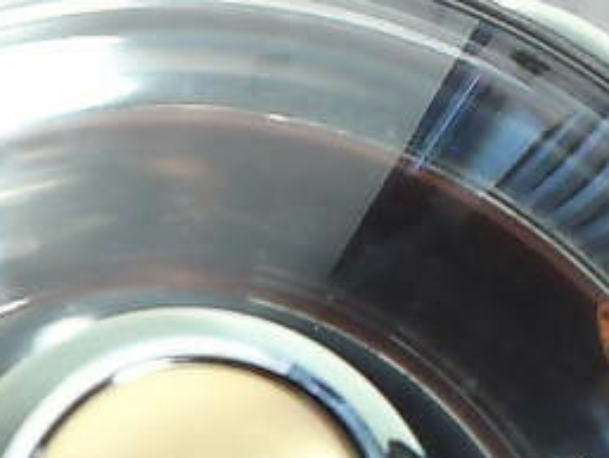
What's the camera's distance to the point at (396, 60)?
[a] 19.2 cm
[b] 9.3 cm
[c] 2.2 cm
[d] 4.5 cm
[a]

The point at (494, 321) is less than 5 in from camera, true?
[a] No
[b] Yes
[a]

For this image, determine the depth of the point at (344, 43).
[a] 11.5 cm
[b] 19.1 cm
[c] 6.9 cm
[b]

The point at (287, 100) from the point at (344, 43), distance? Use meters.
0.014 m.

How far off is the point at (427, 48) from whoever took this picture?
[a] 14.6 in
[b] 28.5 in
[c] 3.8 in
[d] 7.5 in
[d]

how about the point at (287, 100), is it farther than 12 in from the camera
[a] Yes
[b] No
[b]

